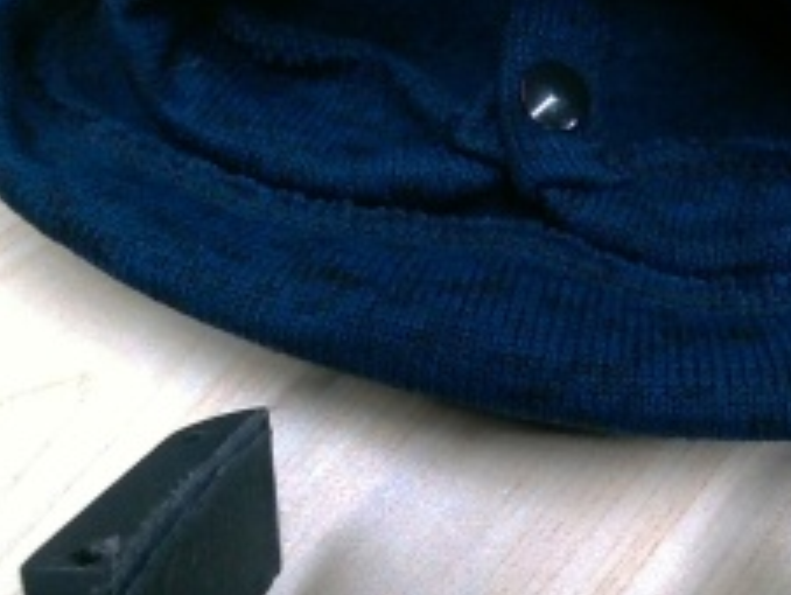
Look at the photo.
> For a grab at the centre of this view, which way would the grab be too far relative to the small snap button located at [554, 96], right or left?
left
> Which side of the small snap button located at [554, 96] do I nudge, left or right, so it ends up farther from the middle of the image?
left
